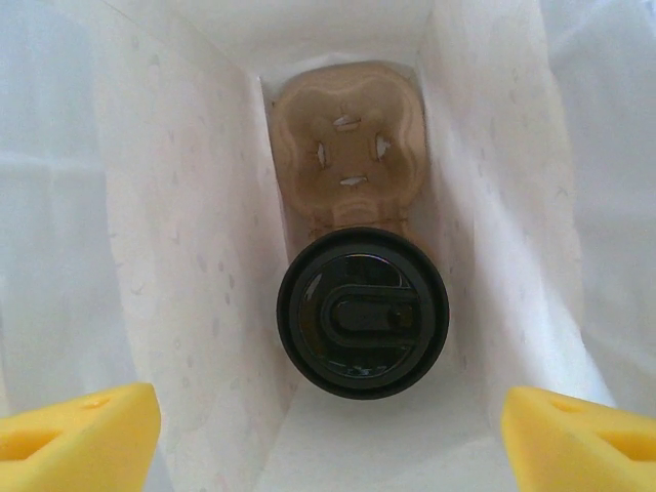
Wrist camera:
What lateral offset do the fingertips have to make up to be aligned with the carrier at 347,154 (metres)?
Right 0.013 m
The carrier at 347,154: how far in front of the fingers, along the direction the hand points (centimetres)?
25.4 cm
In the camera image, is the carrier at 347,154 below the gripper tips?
No
